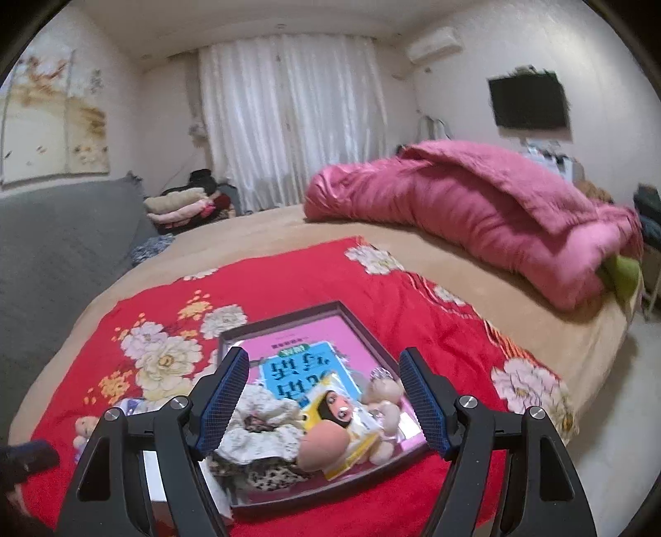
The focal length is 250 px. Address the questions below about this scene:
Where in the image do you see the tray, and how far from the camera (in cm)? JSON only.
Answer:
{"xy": [360, 330], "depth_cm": 39.9}

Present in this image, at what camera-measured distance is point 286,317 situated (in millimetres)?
444

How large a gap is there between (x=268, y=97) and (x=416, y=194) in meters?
2.53

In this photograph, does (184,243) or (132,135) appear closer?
(184,243)

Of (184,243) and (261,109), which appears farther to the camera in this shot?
(261,109)

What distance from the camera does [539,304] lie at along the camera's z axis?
38.0 centimetres

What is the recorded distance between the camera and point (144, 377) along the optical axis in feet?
1.17

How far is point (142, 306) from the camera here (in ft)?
1.99

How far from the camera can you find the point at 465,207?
590 millimetres

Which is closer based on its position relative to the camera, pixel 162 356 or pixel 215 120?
pixel 162 356

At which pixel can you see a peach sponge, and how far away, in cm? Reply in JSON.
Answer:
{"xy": [322, 448], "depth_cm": 18.9}

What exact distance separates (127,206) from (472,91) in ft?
10.66

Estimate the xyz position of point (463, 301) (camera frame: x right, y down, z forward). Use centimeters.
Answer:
(25.8, 3.5, 42.9)

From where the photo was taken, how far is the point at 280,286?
62.3 centimetres

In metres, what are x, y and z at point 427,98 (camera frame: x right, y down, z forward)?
(1.304, -2.372, 2.470)

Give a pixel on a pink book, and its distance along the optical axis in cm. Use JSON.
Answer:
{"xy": [306, 368], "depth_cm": 35.5}

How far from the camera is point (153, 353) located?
43.0 cm

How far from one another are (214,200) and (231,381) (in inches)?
95.35

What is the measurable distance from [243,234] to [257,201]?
1.72 metres

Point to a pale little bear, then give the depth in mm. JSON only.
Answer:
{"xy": [384, 397], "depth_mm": 255}

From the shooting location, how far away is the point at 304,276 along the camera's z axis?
65.1 cm
